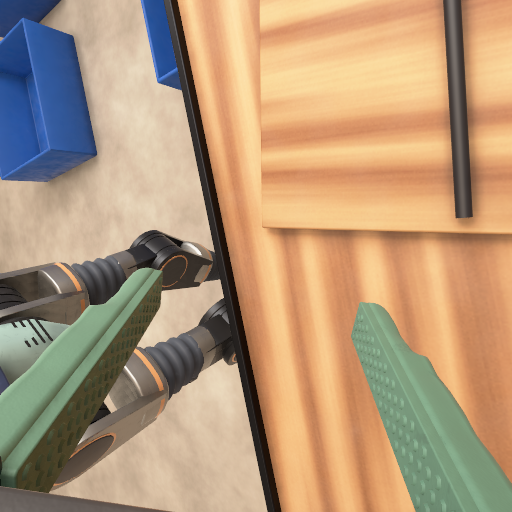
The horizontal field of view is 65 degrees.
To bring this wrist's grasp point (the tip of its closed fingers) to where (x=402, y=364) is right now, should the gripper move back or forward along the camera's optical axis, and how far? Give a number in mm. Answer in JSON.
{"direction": "back", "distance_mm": 45}

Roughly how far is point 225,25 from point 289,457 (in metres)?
0.399

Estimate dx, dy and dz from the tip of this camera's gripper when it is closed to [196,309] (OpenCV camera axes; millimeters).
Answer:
(-232, 188, 1390)

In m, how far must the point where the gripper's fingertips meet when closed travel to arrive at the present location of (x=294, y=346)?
0.201

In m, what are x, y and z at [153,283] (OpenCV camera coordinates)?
(-0.038, 0.010, 0.150)

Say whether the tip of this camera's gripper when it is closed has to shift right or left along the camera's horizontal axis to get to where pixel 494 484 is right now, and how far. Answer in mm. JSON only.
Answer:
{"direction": "right", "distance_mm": 48}

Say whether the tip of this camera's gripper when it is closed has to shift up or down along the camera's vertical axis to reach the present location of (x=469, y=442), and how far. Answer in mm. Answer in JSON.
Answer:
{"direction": "down", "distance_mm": 23}

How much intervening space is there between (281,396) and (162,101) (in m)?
1.420

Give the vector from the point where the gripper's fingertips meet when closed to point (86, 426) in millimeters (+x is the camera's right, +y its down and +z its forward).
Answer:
(-44, 23, -66)

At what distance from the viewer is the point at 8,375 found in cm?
56.2

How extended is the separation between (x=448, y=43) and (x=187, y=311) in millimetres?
1439

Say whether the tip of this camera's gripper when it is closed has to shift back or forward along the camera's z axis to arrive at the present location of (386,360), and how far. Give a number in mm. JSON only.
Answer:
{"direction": "back", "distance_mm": 41}

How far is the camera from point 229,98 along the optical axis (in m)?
0.365

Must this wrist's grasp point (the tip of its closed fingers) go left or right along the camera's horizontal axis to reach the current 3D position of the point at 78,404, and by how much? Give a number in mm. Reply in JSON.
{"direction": "left", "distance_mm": 42}

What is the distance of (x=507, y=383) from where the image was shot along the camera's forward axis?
26.6 centimetres

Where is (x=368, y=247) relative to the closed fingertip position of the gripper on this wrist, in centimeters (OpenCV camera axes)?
(8.5, -2.7, 14.1)

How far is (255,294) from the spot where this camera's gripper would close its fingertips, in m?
0.207

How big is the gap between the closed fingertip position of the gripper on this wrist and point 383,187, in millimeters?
165

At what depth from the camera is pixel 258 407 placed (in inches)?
15.10

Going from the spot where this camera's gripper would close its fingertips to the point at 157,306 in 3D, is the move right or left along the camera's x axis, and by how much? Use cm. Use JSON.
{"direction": "left", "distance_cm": 4.0}
